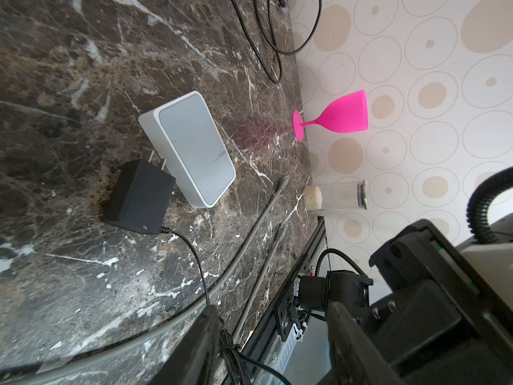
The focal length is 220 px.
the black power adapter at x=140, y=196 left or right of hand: left
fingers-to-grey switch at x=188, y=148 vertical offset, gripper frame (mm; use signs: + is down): -29
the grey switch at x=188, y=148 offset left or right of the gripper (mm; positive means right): -79
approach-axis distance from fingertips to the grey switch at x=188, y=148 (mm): 148
